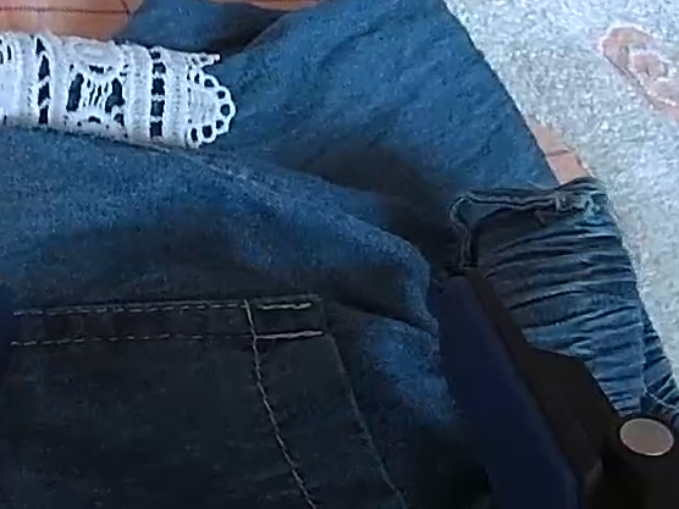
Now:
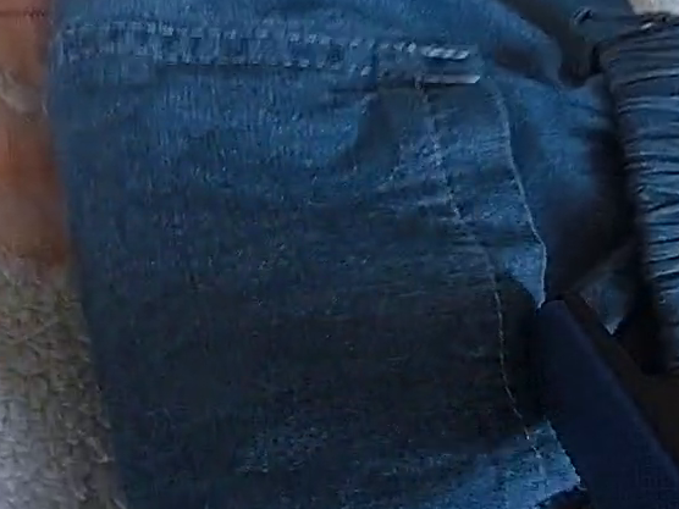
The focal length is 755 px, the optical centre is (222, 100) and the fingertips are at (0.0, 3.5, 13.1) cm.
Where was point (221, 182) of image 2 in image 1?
[47, 482]
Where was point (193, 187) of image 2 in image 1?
[19, 490]
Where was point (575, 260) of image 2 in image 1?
[440, 502]
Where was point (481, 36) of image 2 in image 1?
[335, 259]
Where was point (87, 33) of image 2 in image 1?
out of view
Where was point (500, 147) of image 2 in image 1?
[343, 401]
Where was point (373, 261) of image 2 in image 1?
out of view
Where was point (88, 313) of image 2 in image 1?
out of view
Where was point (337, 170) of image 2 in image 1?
[168, 453]
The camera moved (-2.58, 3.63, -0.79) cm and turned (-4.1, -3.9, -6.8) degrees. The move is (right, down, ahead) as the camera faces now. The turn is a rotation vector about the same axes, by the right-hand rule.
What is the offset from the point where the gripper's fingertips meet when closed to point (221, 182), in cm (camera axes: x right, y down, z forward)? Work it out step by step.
Match in image 1: (47, 482)
Lens distortion: too large to triangulate
Depth ≈ 11.9 cm
Right of the camera = (x - centre x) * depth / focal length = (221 - 222) * 11.9 / 755 = 0.0 cm
Down from the camera = (y - centre y) * depth / focal length = (182 - 100) * 11.9 / 755 = 1.3 cm
From the fingertips = (right, down, depth) - fingertips = (0.0, 1.3, 11.9) - (0.0, 3.5, 13.1) = (0.0, -2.2, -1.2) cm
If I closed now, would that point be between the fingertips? no
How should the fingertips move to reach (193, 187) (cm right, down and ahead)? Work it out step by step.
Match in image 1: (19, 490)
Lens distortion: too large to triangulate
Depth ≈ 11.8 cm
Right of the camera = (x - centre x) * depth / focal length = (193 - 222) * 11.8 / 755 = -0.5 cm
Down from the camera = (y - centre y) * depth / focal length = (187 - 100) * 11.8 / 755 = 1.4 cm
From the fingertips = (right, down, depth) - fingertips = (-0.5, 1.4, 11.8) - (0.0, 3.5, 13.1) = (-0.5, -2.1, -1.3) cm
If I closed now, would that point be between the fingertips? no
